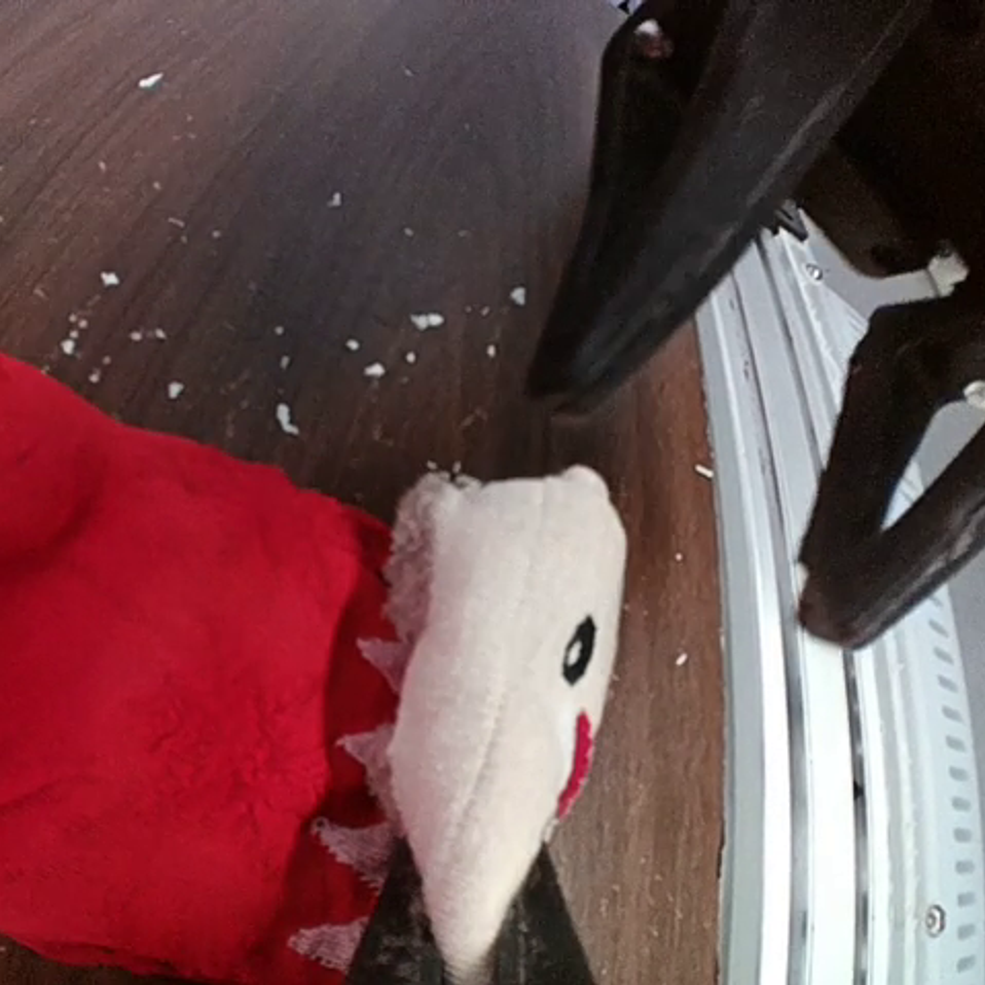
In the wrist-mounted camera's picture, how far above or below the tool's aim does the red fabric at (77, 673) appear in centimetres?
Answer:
up: 3.6cm
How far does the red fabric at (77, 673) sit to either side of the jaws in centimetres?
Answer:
left: 5.0cm
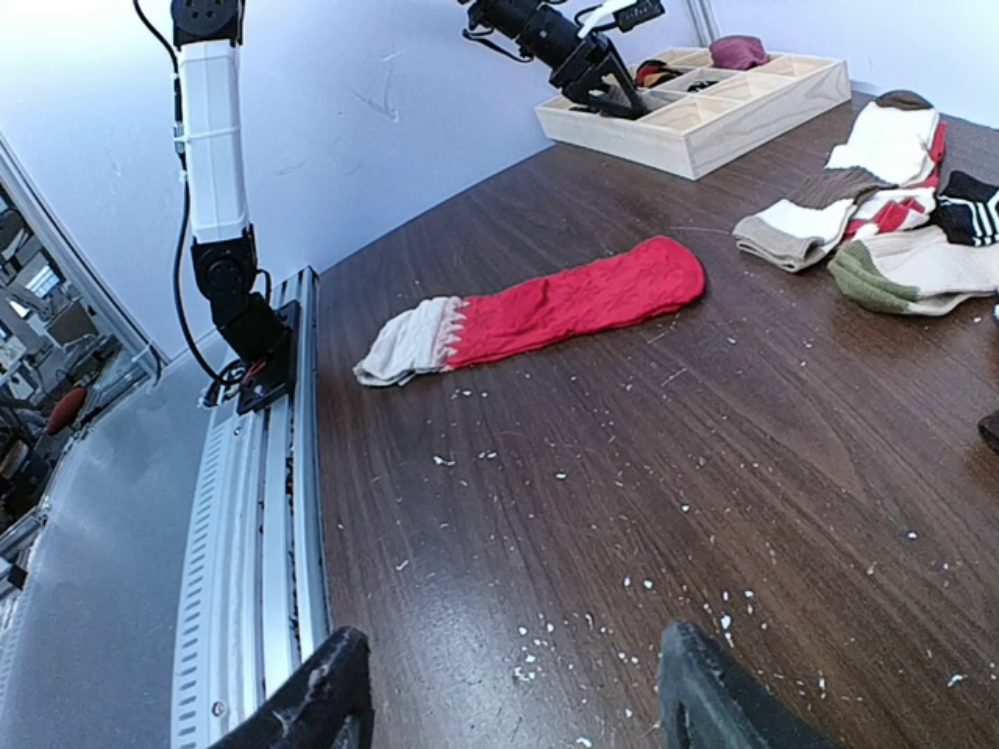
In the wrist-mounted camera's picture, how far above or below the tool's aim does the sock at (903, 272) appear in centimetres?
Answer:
up: 4.1cm
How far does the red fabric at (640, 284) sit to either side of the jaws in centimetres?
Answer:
right: 9.2cm
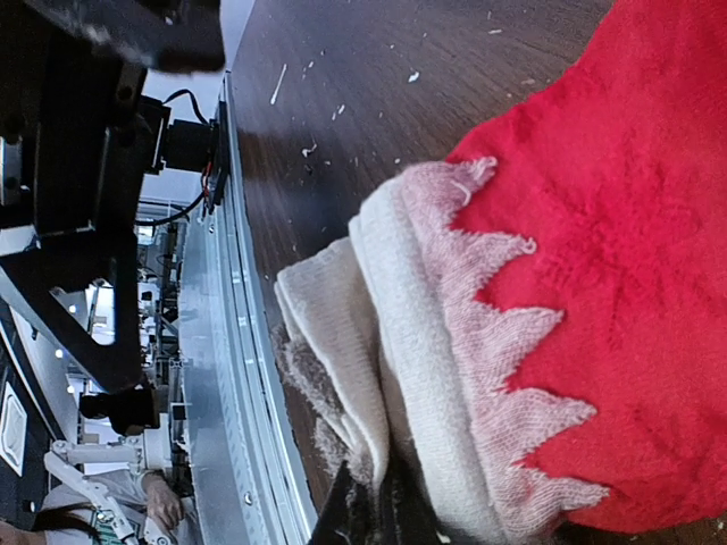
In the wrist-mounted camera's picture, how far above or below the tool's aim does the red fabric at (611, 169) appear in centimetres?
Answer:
up: 8.1cm
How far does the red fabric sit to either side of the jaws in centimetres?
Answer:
right: 3.6cm
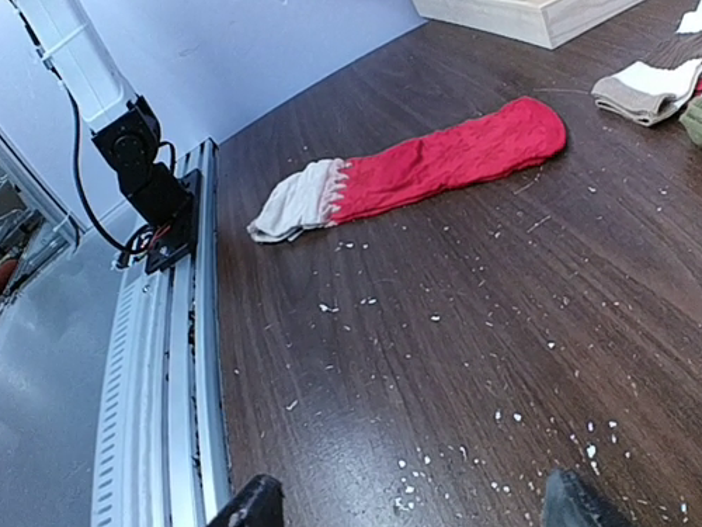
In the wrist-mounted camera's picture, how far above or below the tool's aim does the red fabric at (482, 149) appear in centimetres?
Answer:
up: 1.2cm
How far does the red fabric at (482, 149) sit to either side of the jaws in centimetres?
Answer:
right: 5.7cm
